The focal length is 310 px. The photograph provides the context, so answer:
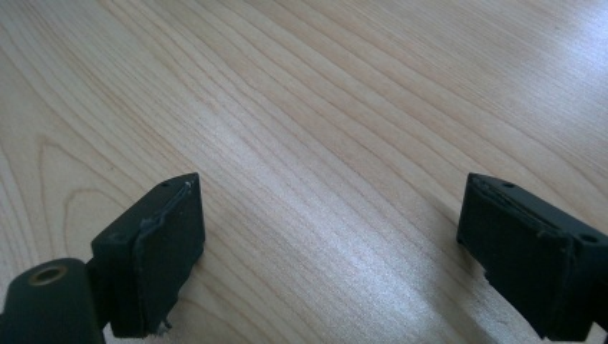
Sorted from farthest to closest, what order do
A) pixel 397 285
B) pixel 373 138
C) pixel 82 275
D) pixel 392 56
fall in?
pixel 392 56 → pixel 373 138 → pixel 397 285 → pixel 82 275

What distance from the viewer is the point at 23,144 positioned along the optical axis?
0.119 meters

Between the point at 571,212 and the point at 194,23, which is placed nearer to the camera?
the point at 571,212

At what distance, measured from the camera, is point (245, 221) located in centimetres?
10.4

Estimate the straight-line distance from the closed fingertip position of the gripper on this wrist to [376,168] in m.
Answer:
0.019

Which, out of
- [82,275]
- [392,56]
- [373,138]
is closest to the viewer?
[82,275]

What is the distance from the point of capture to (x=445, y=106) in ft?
0.415

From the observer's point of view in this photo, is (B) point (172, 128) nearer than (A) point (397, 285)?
No

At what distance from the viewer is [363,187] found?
0.110m

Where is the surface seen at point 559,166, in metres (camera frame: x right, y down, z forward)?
(0.094, -0.002, 0.113)

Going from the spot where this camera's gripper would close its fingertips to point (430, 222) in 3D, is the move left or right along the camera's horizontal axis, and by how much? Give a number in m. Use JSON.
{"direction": "right", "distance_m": 0.033}

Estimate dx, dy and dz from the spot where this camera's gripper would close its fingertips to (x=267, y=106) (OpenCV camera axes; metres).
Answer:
(-0.023, -0.033, 0.015)

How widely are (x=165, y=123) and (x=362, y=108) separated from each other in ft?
0.258

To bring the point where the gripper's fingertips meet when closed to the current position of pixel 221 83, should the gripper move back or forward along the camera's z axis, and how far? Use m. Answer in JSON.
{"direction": "forward", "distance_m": 0.021}

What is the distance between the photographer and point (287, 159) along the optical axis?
0.378 ft

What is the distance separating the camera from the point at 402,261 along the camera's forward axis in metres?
0.098

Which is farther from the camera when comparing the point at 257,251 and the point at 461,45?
the point at 461,45

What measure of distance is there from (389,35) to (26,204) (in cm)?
16.2

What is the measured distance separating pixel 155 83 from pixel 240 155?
5.4cm

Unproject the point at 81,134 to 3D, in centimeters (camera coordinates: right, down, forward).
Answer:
(-8.7, -1.5, 12.1)

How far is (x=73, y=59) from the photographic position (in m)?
0.141

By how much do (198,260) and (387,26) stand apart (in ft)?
0.438

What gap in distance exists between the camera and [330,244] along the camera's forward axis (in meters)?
0.100

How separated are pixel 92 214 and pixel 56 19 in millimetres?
115

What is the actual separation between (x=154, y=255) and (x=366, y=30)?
5.31 inches

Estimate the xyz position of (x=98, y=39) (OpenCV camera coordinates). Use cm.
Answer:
(-9.8, -6.3, 14.7)

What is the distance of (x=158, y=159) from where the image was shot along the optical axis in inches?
4.54
